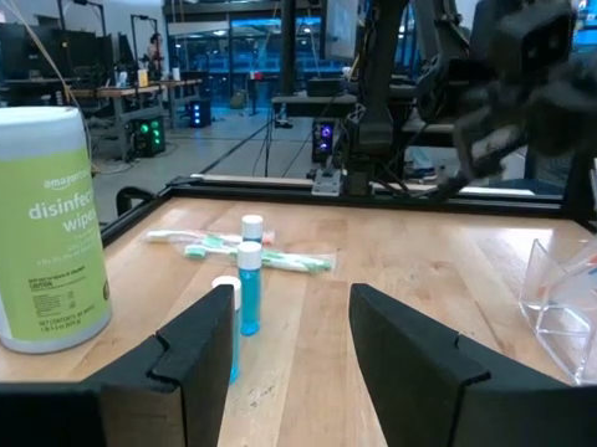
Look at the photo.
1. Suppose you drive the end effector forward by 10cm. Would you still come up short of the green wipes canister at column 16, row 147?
yes
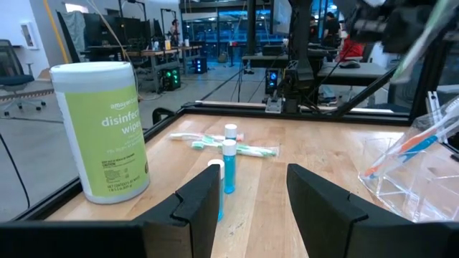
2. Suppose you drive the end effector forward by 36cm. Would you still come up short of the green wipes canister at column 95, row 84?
no
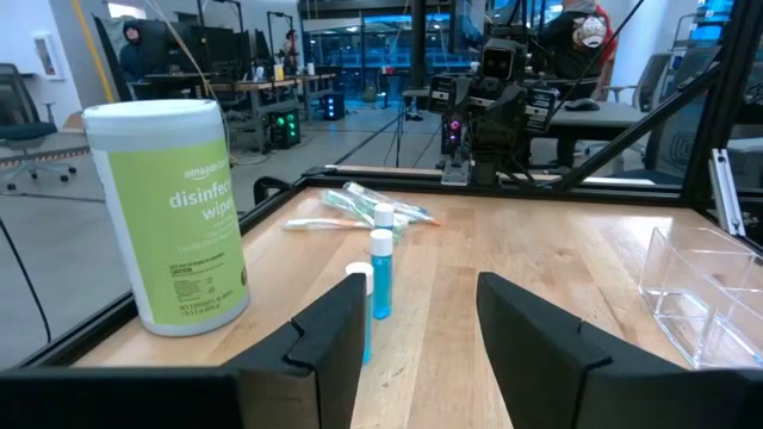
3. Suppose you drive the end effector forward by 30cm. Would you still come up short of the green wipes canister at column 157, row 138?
no
